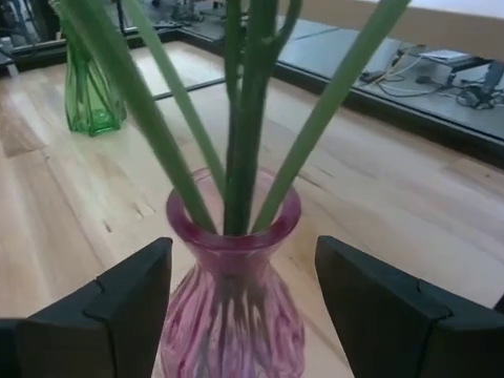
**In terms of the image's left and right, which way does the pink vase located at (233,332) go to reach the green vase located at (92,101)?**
left

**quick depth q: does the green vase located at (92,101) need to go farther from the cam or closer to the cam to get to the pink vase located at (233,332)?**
closer

